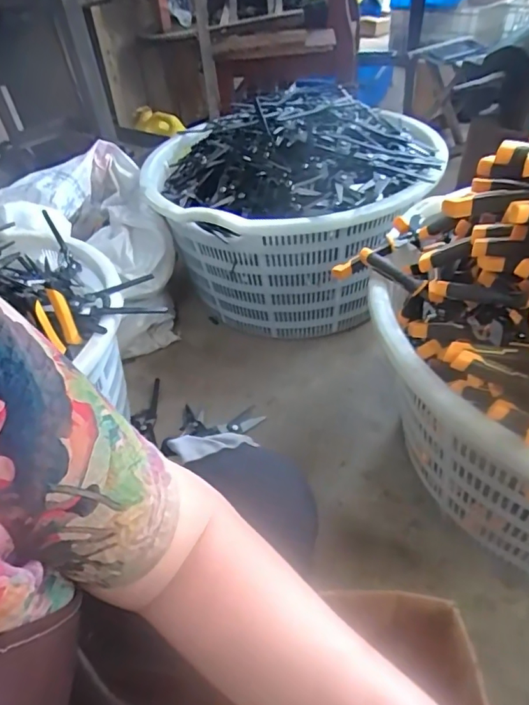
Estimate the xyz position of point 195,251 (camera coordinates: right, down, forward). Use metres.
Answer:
(-0.141, -0.205, 1.002)

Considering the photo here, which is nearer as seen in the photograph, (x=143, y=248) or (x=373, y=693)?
(x=373, y=693)

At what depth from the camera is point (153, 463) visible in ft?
0.952

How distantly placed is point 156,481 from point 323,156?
808 mm

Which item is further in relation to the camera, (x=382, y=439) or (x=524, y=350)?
(x=382, y=439)

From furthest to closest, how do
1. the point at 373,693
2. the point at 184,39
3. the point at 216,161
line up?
the point at 184,39 > the point at 216,161 > the point at 373,693

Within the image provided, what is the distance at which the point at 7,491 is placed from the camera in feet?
0.685

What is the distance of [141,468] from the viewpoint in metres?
0.274

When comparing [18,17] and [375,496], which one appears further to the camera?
[18,17]

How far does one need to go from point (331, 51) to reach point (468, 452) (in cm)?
143.1

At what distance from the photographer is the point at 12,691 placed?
8.42 inches

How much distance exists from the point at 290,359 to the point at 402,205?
0.375m

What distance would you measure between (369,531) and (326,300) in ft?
1.493

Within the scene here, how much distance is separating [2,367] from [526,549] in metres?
0.645

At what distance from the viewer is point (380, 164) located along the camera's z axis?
932mm

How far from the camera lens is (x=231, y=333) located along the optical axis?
1139 millimetres

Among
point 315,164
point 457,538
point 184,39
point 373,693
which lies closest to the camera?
point 373,693

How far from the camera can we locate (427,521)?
2.464 feet

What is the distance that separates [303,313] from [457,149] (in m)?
1.244

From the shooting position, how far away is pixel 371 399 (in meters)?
0.936

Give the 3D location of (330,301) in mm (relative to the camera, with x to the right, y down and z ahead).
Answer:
(136, -104, 1014)

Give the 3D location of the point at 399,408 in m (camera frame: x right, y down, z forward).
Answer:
(0.247, 0.102, 0.902)

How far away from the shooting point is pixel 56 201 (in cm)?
104.0
